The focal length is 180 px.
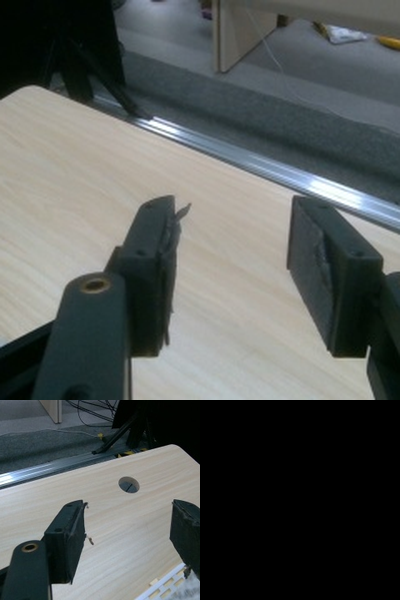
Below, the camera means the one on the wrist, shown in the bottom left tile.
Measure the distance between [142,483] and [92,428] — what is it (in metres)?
1.33

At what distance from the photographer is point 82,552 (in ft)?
0.97

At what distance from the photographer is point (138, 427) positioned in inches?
52.78

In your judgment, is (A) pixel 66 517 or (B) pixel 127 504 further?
(B) pixel 127 504

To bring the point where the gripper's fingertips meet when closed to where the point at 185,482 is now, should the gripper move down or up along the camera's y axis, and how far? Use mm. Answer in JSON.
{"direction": "up", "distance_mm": 51}

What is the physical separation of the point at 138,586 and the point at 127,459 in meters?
0.30

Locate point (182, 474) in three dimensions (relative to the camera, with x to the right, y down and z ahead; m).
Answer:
(0.217, -0.067, 0.457)

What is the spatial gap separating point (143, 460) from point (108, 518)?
21.0cm

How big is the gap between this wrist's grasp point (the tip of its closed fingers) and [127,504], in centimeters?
26.2

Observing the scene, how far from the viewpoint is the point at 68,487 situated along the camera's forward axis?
0.37 m

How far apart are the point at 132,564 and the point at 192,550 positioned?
240mm

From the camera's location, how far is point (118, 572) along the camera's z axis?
0.29 meters

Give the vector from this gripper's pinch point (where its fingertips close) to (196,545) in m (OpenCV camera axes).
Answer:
(0.020, 0.011, -0.042)

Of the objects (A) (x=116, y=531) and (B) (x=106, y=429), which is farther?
(B) (x=106, y=429)

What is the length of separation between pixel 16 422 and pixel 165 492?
1.45m

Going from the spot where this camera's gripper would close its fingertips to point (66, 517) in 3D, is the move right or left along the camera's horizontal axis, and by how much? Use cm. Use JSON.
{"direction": "left", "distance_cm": 3.3}

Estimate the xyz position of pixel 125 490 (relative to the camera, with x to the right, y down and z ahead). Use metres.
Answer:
(0.060, -0.022, 0.422)

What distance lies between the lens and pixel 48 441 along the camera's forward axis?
1409mm

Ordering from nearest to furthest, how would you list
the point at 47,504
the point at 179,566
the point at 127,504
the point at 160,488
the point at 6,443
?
1. the point at 179,566
2. the point at 47,504
3. the point at 127,504
4. the point at 160,488
5. the point at 6,443

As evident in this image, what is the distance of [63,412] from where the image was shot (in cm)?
166.9

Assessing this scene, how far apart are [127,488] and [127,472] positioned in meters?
0.04

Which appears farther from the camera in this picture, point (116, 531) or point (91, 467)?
point (91, 467)

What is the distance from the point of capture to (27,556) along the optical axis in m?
0.06

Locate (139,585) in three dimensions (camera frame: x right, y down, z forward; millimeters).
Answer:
(62, 134, 278)

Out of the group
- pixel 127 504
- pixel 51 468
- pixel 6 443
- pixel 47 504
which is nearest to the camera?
pixel 47 504

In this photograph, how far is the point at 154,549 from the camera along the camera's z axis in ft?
1.04

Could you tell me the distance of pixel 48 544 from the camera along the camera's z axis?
71 millimetres
